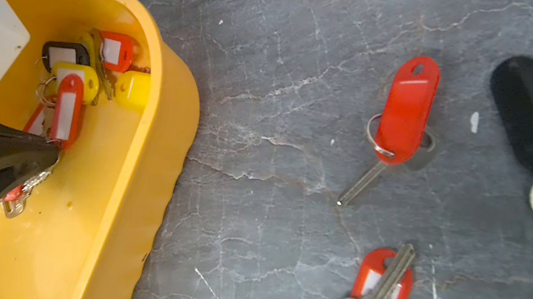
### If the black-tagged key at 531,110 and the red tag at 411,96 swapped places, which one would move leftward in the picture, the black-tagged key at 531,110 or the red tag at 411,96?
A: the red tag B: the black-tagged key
B

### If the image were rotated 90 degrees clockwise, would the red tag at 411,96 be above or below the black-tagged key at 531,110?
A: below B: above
B

